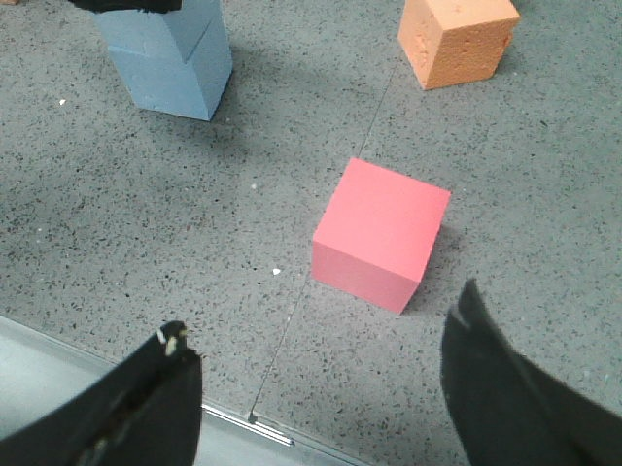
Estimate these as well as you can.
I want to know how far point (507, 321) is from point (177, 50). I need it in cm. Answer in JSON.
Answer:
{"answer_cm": 27.2}
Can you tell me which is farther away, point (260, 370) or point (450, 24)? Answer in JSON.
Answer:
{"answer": "point (450, 24)"}
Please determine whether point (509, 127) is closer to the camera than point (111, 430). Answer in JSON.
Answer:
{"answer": false}
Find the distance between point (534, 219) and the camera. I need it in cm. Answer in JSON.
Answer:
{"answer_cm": 33.3}
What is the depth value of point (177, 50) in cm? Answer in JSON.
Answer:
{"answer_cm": 31.4}
